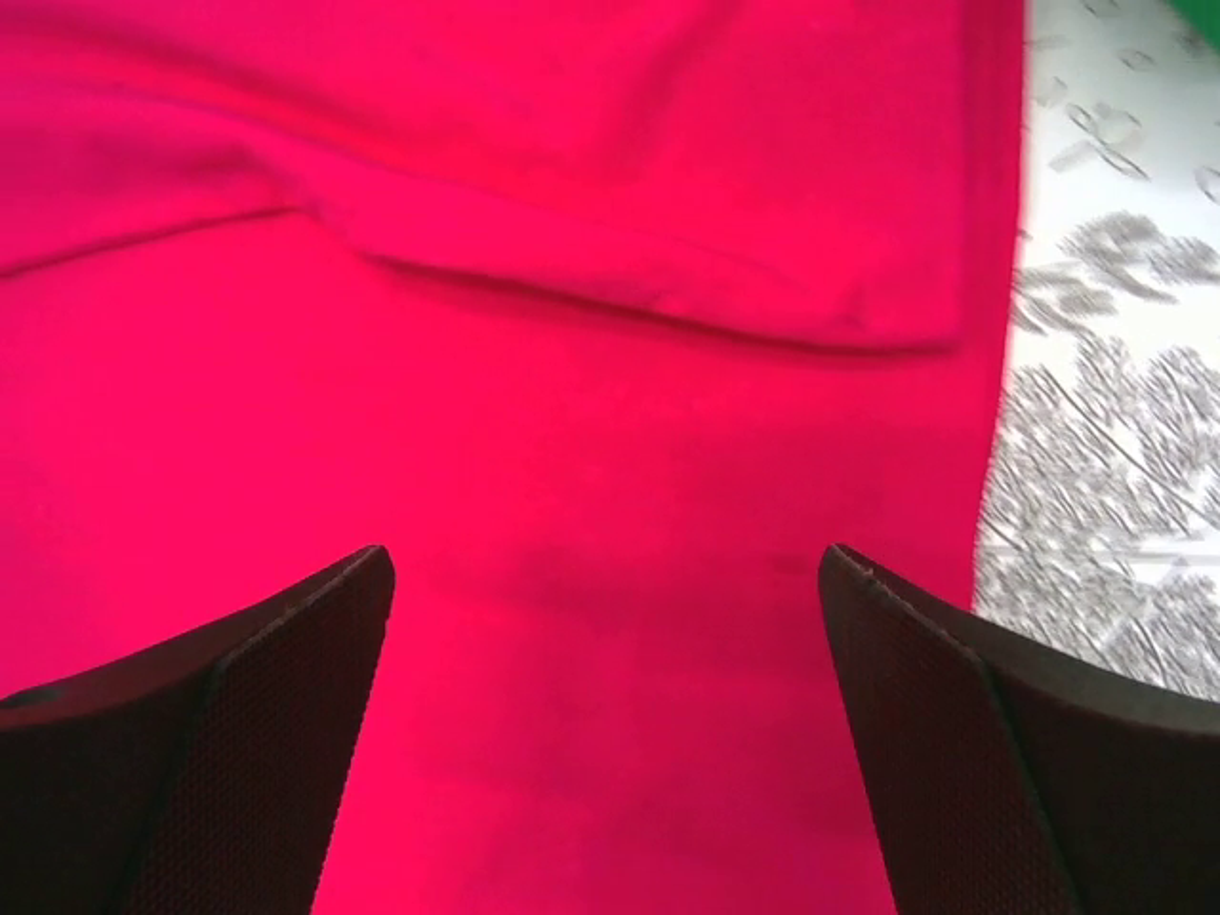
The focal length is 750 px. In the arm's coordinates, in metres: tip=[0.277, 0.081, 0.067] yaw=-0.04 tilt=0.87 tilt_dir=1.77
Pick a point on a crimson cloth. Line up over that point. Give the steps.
Crimson cloth: pixel (599, 305)
Where the gripper would land: (660, 530)
Error right in the image: about -0.016 m
Error up in the image: about 0.060 m
Image right, in the arm's axes = (cos(yaw), sin(yaw)) = (cos(-0.04), sin(-0.04)) = (0.999, -0.040)
Image up, in the arm's axes = (-sin(yaw), cos(yaw)) = (0.040, 0.999)
Move = error right * image right + error up * image up = -0.016 * (0.999, -0.040) + 0.060 * (0.040, 0.999) = (-0.014, 0.061) m
Target = tip + move = (0.277, 0.081) + (-0.014, 0.061) = (0.263, 0.142) m
Distance to move = sqrt((-0.014)^2 + 0.061^2) = 0.063 m
Lined up before the move (within 0.02 m)? 0.063 >= 0.02, so no
